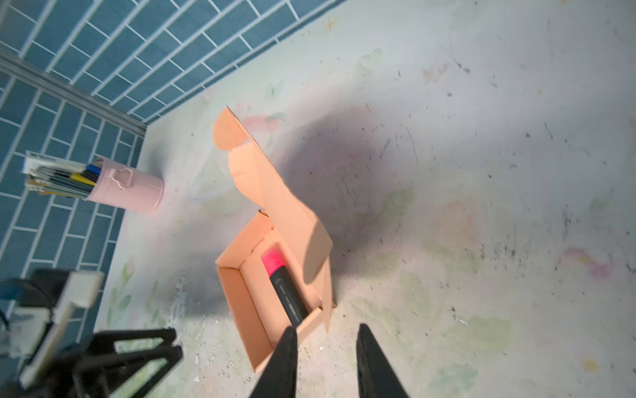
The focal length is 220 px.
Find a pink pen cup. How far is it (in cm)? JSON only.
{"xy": [127, 188], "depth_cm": 49.1}
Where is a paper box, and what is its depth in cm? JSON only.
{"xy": [255, 321], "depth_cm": 30.5}
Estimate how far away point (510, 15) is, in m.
0.26
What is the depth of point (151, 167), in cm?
63.0
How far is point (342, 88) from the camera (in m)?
0.36
